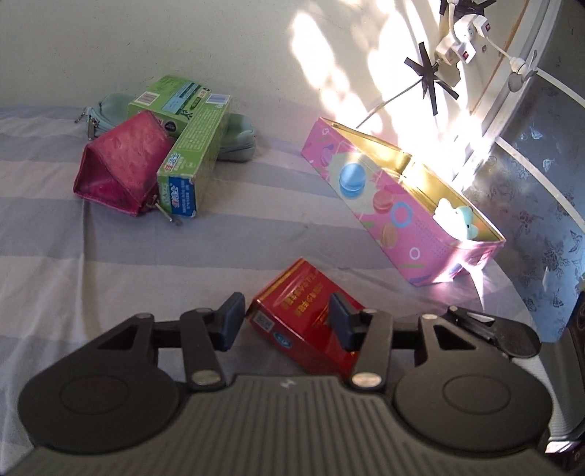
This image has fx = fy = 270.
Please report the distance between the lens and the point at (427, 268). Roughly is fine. 26 cm
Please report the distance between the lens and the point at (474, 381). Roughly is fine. 5 cm
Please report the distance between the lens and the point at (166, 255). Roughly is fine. 18 cm
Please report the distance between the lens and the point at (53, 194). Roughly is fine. 16 cm
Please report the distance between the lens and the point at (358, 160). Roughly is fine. 33 cm
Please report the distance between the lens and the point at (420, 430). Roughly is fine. 4 cm
